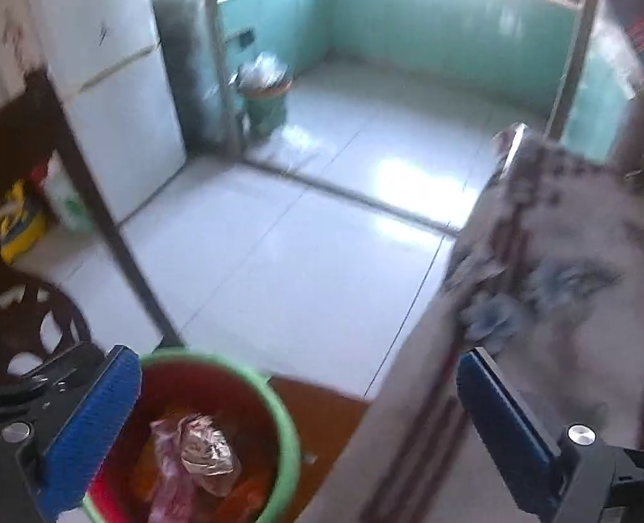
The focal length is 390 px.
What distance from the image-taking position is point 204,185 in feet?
5.387

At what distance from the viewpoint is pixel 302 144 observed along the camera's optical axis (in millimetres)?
1802

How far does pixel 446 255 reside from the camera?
1.369 metres

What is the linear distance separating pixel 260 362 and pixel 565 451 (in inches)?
43.47

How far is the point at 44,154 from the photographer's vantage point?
0.345 m

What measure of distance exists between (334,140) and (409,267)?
836mm

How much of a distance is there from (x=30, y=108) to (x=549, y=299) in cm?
58.3

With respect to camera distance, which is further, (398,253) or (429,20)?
(429,20)

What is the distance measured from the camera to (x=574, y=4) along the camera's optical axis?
1.589 m

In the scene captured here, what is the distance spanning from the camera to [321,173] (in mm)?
1682

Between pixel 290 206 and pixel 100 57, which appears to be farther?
pixel 290 206

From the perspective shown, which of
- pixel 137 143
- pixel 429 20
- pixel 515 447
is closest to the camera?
pixel 515 447

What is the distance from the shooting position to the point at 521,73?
79.54 inches

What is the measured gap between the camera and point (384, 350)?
1135mm

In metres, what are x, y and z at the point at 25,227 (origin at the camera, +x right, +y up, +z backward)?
(-1.263, 0.130, -1.327)

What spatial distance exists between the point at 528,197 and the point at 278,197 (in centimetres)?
123.2

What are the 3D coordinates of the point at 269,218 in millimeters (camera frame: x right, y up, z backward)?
(-201, 168, -1505)

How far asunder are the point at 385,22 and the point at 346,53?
409 millimetres

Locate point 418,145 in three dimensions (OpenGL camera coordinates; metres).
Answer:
(0.480, 0.561, -1.828)

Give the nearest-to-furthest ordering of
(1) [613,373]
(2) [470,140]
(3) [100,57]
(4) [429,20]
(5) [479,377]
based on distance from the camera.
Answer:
(5) [479,377] < (1) [613,373] < (3) [100,57] < (2) [470,140] < (4) [429,20]

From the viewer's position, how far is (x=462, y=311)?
350 millimetres

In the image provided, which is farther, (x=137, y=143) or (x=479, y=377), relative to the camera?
(x=137, y=143)

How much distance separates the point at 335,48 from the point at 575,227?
2599 millimetres
